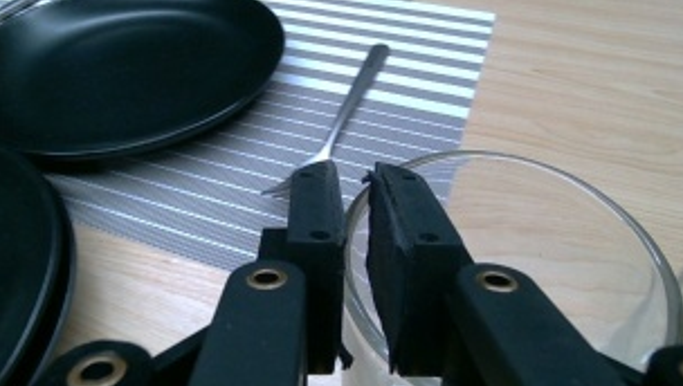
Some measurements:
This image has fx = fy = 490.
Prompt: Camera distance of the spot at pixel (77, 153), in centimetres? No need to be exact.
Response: Around 24 centimetres.

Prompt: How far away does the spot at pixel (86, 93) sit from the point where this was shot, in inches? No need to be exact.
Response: That's 12 inches.

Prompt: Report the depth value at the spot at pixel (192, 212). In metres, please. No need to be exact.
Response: 0.25 metres.

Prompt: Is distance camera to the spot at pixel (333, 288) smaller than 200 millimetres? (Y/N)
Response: Y

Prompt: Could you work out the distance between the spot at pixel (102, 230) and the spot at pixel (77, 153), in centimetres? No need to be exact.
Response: My estimate is 4 centimetres.

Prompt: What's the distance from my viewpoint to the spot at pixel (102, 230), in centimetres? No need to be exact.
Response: I'd say 24 centimetres.

